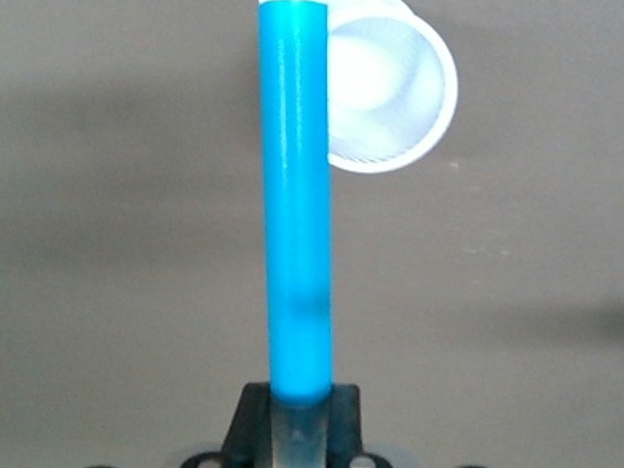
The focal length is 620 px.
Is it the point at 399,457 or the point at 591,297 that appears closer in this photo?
the point at 591,297

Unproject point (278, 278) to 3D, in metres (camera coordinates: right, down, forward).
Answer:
(-0.008, 0.010, 0.143)

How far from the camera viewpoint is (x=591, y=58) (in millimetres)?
413

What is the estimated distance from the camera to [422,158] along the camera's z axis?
1.462 ft

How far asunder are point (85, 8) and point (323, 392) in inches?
13.41

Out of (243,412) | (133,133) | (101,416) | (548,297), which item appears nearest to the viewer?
(243,412)

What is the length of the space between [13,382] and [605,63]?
531 millimetres

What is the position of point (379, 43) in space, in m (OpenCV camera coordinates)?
(0.044, -0.125, 0.400)

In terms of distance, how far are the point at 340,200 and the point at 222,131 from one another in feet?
0.33

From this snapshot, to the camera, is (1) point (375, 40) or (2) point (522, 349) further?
(2) point (522, 349)

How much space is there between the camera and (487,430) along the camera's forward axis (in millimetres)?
566

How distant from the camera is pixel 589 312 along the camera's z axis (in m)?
0.51

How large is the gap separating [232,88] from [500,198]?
0.21 metres

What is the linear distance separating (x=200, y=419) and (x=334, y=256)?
202mm

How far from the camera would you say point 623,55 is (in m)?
0.41

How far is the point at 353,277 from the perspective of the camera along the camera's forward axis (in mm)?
491

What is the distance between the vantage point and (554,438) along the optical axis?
57.1cm

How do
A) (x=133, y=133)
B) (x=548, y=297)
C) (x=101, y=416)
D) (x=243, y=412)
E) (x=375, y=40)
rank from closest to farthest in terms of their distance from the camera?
1. (x=243, y=412)
2. (x=375, y=40)
3. (x=133, y=133)
4. (x=548, y=297)
5. (x=101, y=416)

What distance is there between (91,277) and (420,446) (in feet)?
1.08

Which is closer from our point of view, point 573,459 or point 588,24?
point 588,24

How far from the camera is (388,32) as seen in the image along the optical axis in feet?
1.27

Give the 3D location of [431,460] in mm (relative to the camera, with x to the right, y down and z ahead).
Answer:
(112, 212, 582)

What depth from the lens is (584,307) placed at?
0.51 metres
